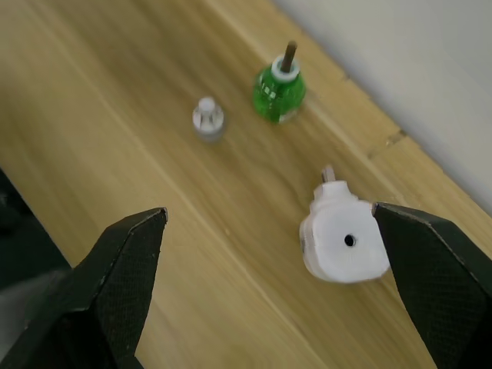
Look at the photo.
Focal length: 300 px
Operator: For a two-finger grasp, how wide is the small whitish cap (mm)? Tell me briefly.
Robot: From the image, the width of the small whitish cap is estimated at 28 mm.
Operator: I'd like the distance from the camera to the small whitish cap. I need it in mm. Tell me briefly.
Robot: The camera is separated from the small whitish cap by 246 mm.
